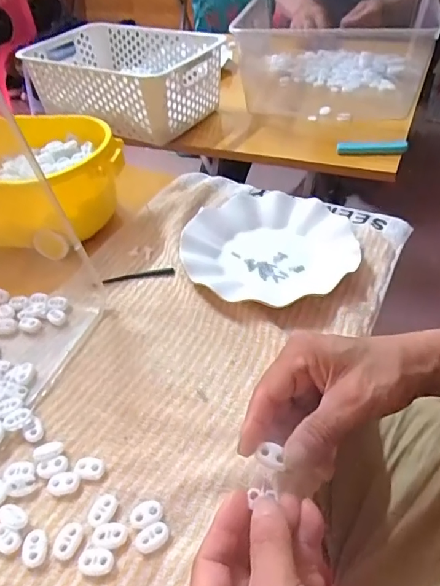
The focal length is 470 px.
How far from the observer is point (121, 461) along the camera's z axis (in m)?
0.352

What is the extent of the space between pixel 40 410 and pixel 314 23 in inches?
38.72

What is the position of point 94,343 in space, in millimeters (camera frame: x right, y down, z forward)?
(-118, 48, 442)

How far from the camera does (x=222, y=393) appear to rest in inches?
15.41

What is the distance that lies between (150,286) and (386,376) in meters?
0.270

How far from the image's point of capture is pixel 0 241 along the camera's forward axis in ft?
1.789

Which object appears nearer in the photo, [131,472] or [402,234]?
[131,472]

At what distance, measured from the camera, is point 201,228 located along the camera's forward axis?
0.531 m

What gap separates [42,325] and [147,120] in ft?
1.261

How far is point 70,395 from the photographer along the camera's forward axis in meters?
0.400

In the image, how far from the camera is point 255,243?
52.7 cm

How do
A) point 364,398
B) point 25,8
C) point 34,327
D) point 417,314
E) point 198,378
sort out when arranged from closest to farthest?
point 364,398
point 198,378
point 34,327
point 417,314
point 25,8

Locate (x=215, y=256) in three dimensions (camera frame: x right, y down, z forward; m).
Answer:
(-0.005, -0.040, 0.512)

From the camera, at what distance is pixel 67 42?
2.742 ft

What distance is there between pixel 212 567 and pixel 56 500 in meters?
0.141

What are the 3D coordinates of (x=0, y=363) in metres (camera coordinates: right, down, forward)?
(-0.198, 0.063, 0.421)

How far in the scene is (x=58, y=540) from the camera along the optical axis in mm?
310

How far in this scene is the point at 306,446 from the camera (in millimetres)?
294

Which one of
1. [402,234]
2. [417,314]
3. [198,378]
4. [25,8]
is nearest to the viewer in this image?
[198,378]

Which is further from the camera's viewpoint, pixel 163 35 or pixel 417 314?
pixel 417 314

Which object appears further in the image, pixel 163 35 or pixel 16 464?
pixel 163 35

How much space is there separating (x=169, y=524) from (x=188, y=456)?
0.164 ft

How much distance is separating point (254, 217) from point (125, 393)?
0.856 feet
